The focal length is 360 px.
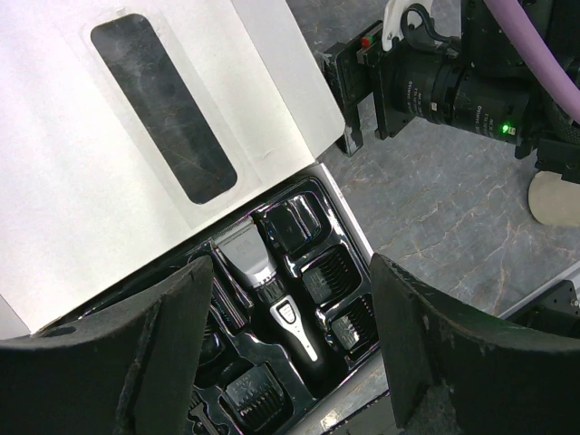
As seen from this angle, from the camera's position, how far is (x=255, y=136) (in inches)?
12.03

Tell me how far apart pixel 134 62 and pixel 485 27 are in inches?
9.42

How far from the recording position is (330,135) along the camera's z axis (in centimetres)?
29.6

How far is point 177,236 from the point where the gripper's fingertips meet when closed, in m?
0.162

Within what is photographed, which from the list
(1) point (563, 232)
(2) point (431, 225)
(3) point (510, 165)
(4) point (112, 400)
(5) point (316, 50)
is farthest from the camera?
(1) point (563, 232)

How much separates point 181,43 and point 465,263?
0.426m

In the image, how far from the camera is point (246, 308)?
1.041 ft

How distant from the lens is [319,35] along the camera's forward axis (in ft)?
1.298

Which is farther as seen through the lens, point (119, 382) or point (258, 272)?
point (258, 272)

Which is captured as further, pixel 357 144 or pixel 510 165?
pixel 510 165

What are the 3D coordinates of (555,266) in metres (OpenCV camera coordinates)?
(0.404, 0.074, 0.546)

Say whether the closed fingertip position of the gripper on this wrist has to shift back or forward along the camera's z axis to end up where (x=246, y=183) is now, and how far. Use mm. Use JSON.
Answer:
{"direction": "forward", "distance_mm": 154}

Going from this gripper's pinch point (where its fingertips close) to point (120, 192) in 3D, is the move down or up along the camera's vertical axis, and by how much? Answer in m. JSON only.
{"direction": "up", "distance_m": 0.039}

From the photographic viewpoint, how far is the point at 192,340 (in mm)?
119

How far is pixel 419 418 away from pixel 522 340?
0.141 ft

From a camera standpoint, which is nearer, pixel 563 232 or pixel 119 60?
pixel 119 60

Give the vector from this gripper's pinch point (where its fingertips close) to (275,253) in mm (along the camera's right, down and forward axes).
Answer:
(-17, 13, 184)

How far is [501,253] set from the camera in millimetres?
503

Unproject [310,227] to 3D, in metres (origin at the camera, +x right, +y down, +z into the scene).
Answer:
(0.014, 0.008, 0.341)

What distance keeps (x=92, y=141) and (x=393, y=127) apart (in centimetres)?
24.4

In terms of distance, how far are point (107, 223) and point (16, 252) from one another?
2.33 inches

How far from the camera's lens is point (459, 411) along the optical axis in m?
0.071

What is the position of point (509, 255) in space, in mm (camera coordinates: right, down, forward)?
(310, 52, 509)

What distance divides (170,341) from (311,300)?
252 mm

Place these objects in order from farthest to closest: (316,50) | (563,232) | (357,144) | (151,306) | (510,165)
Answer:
(563,232) > (510,165) > (316,50) > (357,144) > (151,306)

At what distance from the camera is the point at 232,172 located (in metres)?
0.299

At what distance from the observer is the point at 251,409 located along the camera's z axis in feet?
1.045
